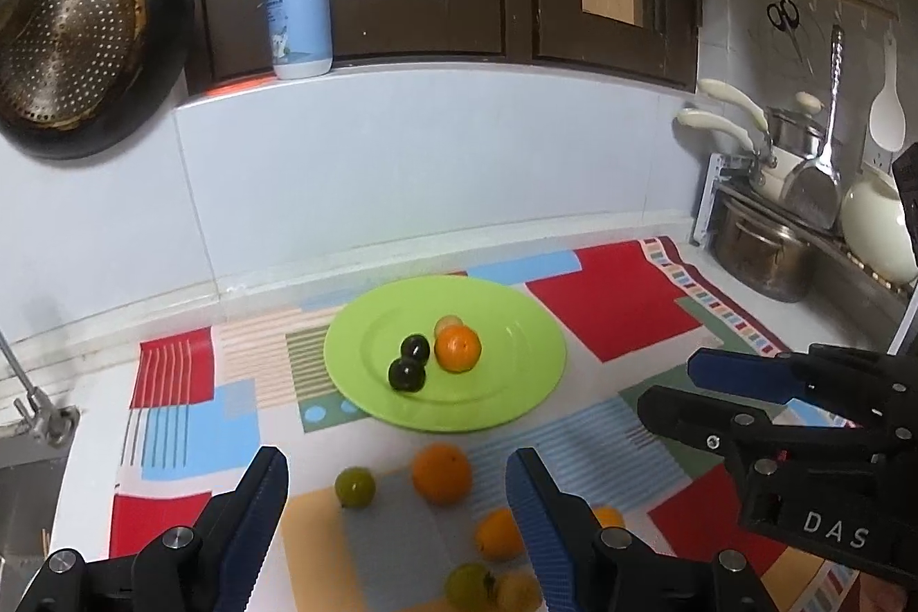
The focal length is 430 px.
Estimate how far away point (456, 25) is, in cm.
37.6
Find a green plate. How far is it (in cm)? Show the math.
Pixel: (518, 367)
Edge pixels: (324, 353), (565, 353)
Apparent size = 565 - 324 = 241 px
Physical size: about 21.2 cm
Distance = focal length * physical size / apparent size = 430 * 21.2 / 241 = 37.8 cm
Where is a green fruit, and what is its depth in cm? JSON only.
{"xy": [469, 586], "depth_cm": 20.2}
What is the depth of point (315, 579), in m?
0.230
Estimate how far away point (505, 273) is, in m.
0.479
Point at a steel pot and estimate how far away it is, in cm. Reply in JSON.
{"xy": [757, 249], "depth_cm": 43.0}
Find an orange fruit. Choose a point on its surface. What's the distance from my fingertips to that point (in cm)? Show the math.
Where the fingertips would meet: at (395, 456), depth: about 13.1 cm
Orange fruit: at (442, 468), depth: about 25.8 cm
Ahead = object depth - fingertip depth = 25.8 - 13.1 = 12.7 cm
Right of the fingertips: about 2.9 cm
Down from the fingertips: about 4.2 cm
Distance = sqrt(ahead^2 + right^2 + down^2) = sqrt(12.7^2 + 2.9^2 + 4.2^2) = 13.7 cm
